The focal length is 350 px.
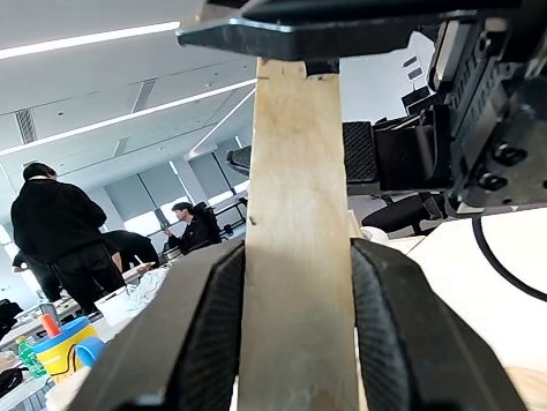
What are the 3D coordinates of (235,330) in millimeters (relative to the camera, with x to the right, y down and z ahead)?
(-9, 29, 80)

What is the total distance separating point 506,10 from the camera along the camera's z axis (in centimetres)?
9.9

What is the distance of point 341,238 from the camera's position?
93 millimetres

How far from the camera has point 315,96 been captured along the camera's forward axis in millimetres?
113

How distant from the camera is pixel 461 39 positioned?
13.1 cm

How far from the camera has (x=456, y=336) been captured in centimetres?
5.7

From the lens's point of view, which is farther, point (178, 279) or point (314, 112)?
point (314, 112)

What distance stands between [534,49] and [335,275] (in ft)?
0.31

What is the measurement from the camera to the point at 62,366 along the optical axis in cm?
53.7

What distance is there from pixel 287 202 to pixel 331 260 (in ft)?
0.07

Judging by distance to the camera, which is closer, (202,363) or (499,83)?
(202,363)

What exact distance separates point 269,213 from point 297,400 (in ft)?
0.15

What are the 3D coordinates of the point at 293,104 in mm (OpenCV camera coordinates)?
(7, -32, 112)

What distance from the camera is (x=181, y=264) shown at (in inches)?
3.04

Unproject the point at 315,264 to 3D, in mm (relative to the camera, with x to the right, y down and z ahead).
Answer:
(11, 16, 90)

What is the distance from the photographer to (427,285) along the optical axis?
0.07 m

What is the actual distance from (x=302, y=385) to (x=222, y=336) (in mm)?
23

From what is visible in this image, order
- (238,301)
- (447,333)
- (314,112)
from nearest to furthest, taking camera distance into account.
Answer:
1. (447,333)
2. (238,301)
3. (314,112)

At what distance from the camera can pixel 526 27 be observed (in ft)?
0.34

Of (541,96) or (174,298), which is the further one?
(541,96)

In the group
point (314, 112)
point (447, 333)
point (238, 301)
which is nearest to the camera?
point (447, 333)

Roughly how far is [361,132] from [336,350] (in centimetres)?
11.6

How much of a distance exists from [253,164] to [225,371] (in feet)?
0.19
